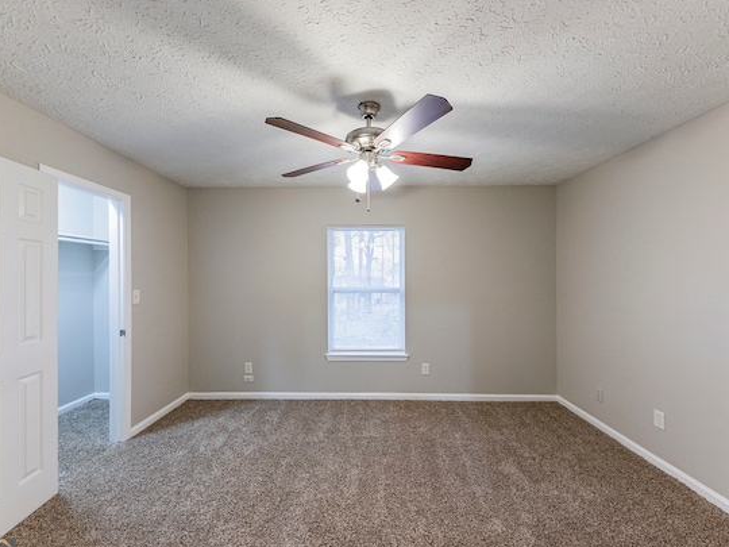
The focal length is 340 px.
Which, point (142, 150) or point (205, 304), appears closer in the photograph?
point (142, 150)

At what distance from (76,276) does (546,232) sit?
515 cm

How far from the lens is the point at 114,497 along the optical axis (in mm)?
2053

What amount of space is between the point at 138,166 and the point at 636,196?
13.6ft

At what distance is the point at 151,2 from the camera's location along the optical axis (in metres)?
1.27

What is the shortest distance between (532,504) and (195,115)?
124 inches

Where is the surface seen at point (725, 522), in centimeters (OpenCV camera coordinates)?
(200, 138, 186)

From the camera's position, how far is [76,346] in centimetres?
359

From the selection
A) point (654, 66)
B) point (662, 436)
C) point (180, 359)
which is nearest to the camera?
point (654, 66)

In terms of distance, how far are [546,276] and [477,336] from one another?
1011mm

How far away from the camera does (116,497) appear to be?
2053mm

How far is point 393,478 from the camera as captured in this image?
2.25 metres

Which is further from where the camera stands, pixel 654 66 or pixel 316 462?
pixel 316 462

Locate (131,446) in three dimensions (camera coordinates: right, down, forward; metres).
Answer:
(-1.88, 1.40, 2.68)

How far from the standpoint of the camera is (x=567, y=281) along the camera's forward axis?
353 centimetres

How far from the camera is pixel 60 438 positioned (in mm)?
2791

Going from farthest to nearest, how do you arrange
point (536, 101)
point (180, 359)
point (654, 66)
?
point (180, 359) → point (536, 101) → point (654, 66)

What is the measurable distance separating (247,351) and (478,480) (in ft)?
8.61

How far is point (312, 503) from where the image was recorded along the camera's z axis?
2.00 metres

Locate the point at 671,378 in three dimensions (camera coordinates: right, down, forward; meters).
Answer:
(2.12, 0.73, 2.33)

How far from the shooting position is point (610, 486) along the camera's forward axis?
2.17 m

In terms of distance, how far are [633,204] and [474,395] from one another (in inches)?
92.0

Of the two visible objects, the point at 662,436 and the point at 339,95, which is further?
the point at 662,436
